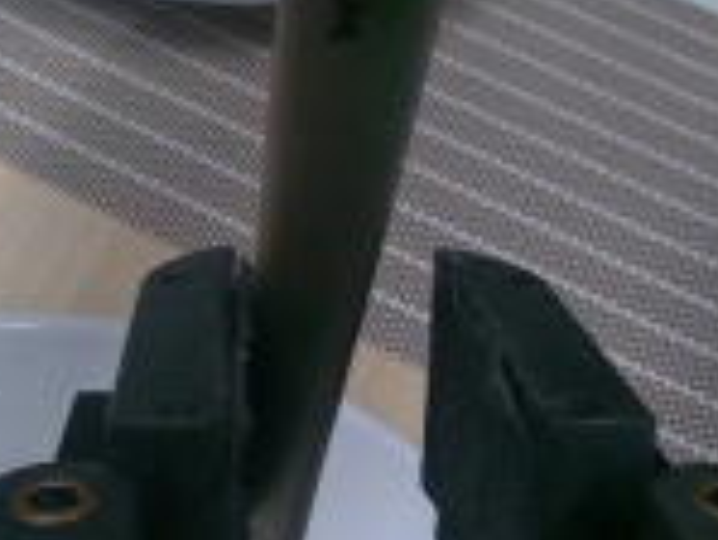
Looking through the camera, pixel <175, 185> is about 9.5 in away.
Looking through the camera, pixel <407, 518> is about 7.5 in away.
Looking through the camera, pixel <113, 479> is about 2.8 in away.
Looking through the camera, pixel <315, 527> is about 7.5 in away.
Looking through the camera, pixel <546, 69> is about 11.3 in away.
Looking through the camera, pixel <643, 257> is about 10.2 in away.
